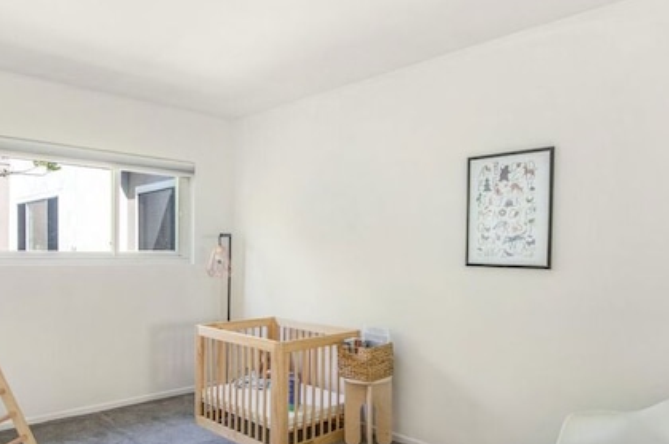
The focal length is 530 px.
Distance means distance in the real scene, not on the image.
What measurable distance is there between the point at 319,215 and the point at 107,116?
5.83 ft

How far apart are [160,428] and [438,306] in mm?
2053

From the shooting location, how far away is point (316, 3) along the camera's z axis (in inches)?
103

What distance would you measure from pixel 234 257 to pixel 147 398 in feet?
4.58

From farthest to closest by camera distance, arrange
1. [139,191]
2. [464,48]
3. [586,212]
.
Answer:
1. [139,191]
2. [464,48]
3. [586,212]

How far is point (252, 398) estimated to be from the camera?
3.28 metres

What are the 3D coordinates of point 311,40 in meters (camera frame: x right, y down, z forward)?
(-0.14, -1.02, 3.06)

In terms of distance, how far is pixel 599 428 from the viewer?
2.31 meters

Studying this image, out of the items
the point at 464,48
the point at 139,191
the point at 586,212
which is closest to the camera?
the point at 586,212

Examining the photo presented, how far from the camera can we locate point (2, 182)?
3573 millimetres

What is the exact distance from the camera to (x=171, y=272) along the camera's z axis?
171 inches

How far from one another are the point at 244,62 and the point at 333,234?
53.0 inches

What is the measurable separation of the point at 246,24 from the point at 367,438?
8.24 feet

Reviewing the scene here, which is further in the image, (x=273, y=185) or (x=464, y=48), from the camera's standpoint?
(x=273, y=185)

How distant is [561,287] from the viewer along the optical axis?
2.76 metres

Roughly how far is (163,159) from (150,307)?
1.21 meters

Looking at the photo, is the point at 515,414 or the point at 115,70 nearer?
the point at 515,414

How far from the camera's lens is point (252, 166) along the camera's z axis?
15.2ft

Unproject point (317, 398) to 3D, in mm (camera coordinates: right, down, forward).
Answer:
(-113, 1153, 3413)

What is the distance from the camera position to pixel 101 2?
2.56 m

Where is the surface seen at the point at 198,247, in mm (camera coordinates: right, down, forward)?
(-1184, 223, 4541)

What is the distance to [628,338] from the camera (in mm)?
2533

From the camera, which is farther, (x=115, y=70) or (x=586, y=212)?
(x=115, y=70)
